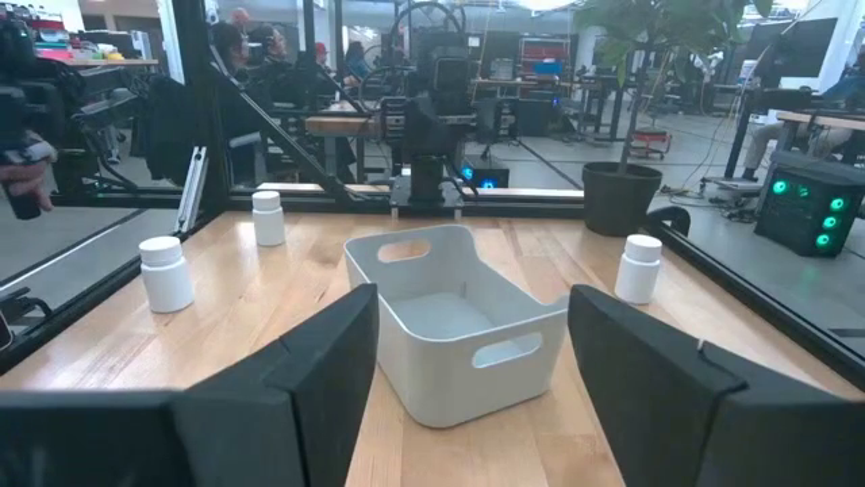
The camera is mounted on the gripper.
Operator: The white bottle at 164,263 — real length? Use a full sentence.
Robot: The longest measurement of the white bottle at 164,263 is around 3.1 inches.
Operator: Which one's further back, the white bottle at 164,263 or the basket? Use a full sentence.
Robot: Between the white bottle at 164,263 and the basket, the more distant from the lens is the white bottle.
